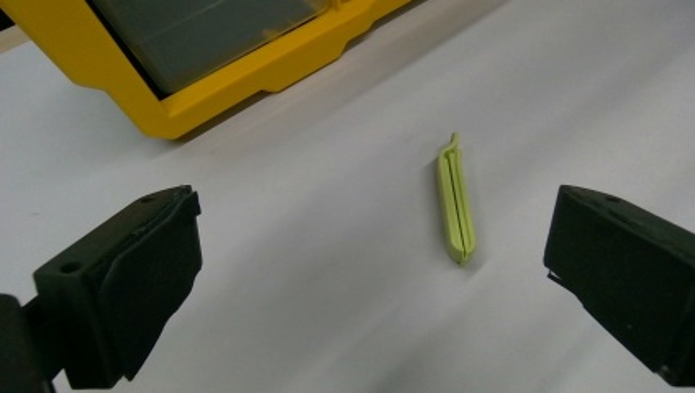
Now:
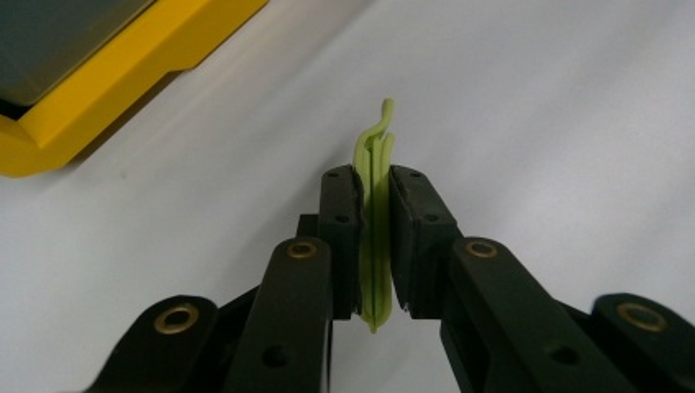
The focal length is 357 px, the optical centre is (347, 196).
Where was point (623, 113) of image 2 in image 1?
[610, 140]
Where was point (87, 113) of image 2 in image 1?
[205, 101]
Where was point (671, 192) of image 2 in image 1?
[656, 199]
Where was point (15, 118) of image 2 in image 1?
[159, 99]
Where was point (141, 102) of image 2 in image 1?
[237, 109]
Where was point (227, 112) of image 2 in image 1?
[296, 119]
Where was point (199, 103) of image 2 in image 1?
[277, 113]
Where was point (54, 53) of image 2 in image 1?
[198, 61]
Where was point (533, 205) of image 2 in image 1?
[532, 198]
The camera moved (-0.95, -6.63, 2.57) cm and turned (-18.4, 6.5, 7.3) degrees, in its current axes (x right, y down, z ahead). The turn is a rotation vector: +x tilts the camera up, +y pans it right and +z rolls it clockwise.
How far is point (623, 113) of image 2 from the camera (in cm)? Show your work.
Same point in image 1: (610, 140)
Lens distortion: small
Corrected for the turn = (610, 140) rotated by (18.4, -6.5, -7.3) degrees = (562, -12)
Disparity in y = -12 - 113 = -125 px
Pixels from centre = -12 - 196 = -208 px
Depth = (focal length * move down - pixels from centre * move ahead) / disparity = (357 * (-6.63) - (-208) * 2.57) / (-125) = (-2366.91 - (-534.56)) / (-125) = -1832.35 / (-125) = 14.7 cm
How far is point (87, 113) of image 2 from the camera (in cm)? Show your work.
Same point in image 1: (205, 101)
Lens distortion: small
Corrected for the turn = (205, 101) rotated by (18.4, -6.5, -7.3) degrees = (107, -22)
Disparity in y = -22 - 113 = -135 px
Pixels from centre = -22 - 196 = -218 px
Depth = (focal length * move down - pixels from centre * move ahead) / disparity = (357 * (-6.63) - (-218) * 2.57) / (-135) = (-2366.91 - (-560.26)) / (-135) = -1806.65 / (-135) = 13.4 cm
